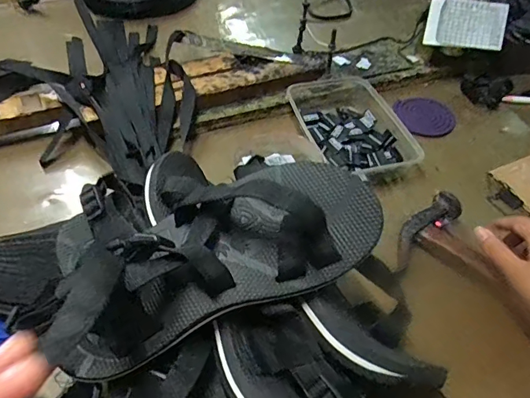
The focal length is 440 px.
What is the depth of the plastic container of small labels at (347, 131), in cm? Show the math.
Edge pixels: (288, 87), (423, 159)
True span ≈ 19.2 cm
Span in the image = √((423 - 288)² + (159 - 87)²) = 153 px
Depth = focal length · true span / span in the image = 440 · 19.2 / 153 = 55.2 cm
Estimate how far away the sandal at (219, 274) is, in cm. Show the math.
Edge pixels: (41, 344), (376, 195)
True span ≈ 24.7 cm
Span in the image = √((376 - 41)² + (344 - 195)²) = 367 px
Depth = focal length · true span / span in the image = 440 · 24.7 / 367 = 29.6 cm
